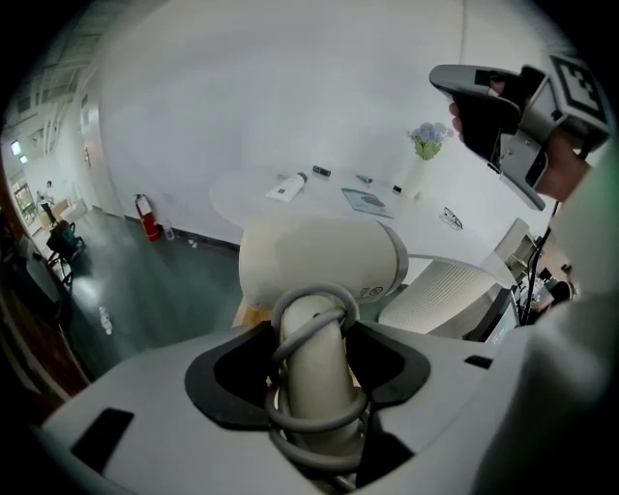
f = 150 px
Tell me whether the hair dryer at pixel (319, 259) is closer to the camera than point (201, 169). yes
From where this photo was taken, how far away is point (423, 223)? 35.7 centimeters
Give me the range from the camera to point (345, 200). 33.5 centimeters
Point (258, 204): less than 51 centimeters from camera? yes
Range to point (425, 219)? 39.3 centimeters
Point (232, 239) or point (191, 154), which one's closer? point (191, 154)
